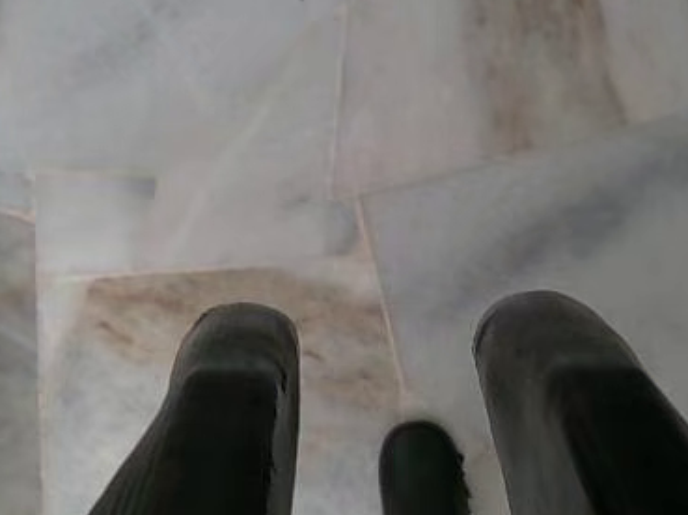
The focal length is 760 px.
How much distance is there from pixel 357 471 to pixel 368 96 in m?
0.328

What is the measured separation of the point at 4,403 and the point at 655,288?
0.582 meters

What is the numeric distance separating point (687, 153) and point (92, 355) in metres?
0.551

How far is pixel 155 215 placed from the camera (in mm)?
672

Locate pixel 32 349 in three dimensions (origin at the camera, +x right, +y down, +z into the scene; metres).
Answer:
(-0.280, 0.083, 0.667)

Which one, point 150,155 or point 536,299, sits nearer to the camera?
point 536,299

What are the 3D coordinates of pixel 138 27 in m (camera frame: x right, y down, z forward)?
(-0.187, -0.211, 0.691)

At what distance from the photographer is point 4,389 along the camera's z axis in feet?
2.180

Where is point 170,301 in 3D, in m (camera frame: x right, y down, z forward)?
(-0.154, 0.039, 0.663)

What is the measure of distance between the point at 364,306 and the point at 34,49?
38.7 centimetres

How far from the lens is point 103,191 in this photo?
2.223 ft

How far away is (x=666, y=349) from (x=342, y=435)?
11.35 inches

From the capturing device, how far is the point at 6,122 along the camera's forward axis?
0.691 meters

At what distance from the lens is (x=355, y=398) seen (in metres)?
0.644

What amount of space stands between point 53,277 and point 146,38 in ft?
0.765

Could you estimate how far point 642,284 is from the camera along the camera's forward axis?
64.4cm

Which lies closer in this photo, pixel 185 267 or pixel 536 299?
pixel 536 299

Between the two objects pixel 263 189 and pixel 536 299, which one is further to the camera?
pixel 263 189

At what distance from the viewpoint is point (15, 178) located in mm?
685

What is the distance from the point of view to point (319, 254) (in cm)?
65.8

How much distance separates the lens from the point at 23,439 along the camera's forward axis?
65.9 centimetres
